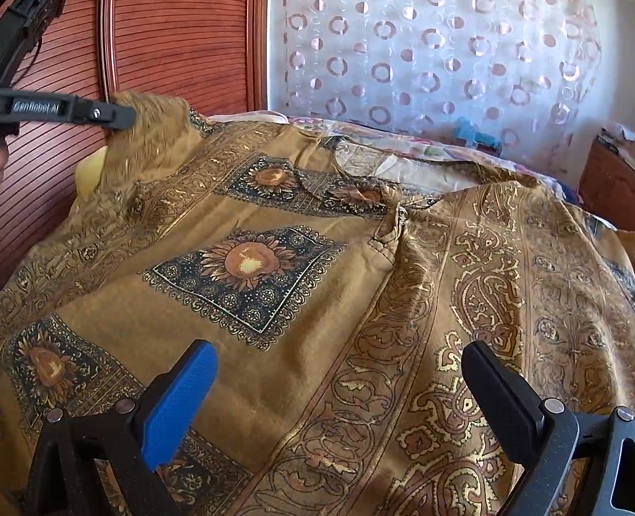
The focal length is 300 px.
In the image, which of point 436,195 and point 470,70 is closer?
point 436,195

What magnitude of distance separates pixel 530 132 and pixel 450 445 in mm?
2052

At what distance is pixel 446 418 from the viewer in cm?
12.6

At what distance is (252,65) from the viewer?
108.6 centimetres

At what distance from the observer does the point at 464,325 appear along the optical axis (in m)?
0.17

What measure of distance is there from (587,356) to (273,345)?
21.6 centimetres

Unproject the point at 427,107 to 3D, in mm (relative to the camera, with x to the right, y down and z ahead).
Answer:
(702, -992, 1678)

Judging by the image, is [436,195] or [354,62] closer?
[436,195]

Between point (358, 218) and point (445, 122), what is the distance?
6.032ft

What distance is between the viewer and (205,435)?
0.400 ft

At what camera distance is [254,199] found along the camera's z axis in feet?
0.96

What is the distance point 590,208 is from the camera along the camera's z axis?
4.183 feet

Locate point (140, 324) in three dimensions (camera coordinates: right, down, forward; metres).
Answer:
(-0.111, 0.041, 0.158)

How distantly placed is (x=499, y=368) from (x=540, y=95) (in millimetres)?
2054

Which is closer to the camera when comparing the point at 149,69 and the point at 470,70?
the point at 149,69

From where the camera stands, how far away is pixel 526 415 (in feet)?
0.18

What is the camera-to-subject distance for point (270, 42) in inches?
71.25
